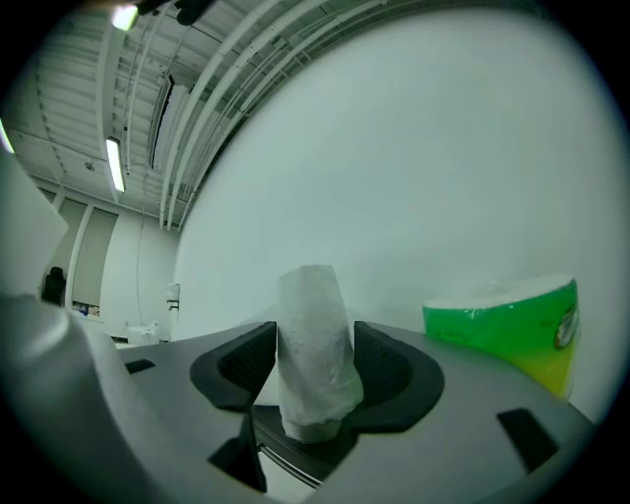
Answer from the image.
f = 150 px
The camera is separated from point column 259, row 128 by 572 mm.
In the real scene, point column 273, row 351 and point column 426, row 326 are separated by 100 mm, point to point.
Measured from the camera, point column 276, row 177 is 316 mm away.
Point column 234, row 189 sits 510 mm from the camera.
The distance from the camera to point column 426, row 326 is 68 mm.
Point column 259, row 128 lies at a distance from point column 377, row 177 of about 722 mm.
